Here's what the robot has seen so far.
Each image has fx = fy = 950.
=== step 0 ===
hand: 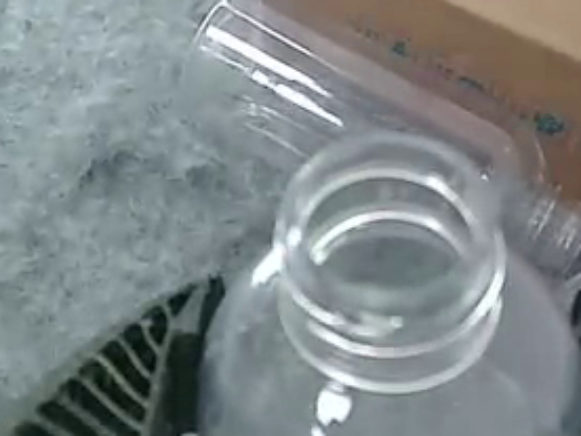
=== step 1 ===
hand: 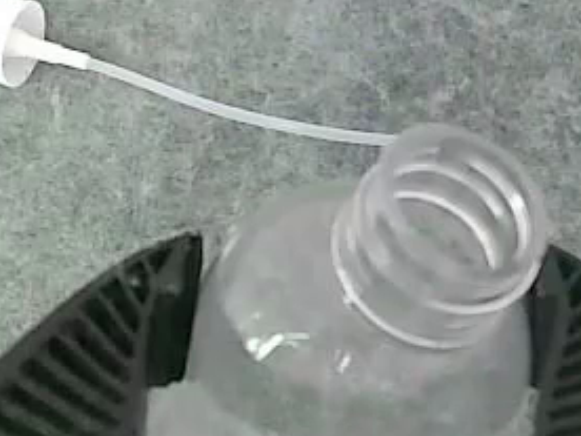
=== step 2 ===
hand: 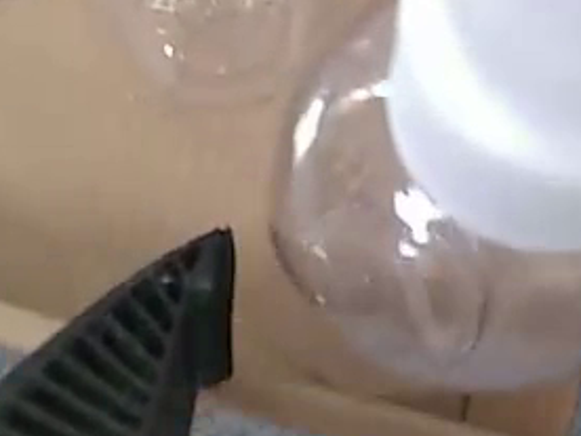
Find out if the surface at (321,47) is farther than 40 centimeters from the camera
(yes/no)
No
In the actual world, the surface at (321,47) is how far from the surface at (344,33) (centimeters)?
Around 0.6 centimeters.
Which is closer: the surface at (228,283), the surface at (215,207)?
The surface at (228,283) is the nearer one.
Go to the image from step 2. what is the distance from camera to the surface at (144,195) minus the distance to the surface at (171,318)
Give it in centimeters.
It's 7.2 centimeters deeper.
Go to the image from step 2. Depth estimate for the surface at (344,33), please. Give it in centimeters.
19.4 centimeters from the camera.
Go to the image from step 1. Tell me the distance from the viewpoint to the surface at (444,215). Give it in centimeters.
Roughly 12.1 centimeters from the viewpoint.
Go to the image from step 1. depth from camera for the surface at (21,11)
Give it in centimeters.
25.7 centimeters or so.
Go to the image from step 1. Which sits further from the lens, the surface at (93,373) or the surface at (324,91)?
The surface at (324,91), it's more distant.
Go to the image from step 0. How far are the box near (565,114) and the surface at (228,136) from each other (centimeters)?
Somewhere around 9.7 centimeters.
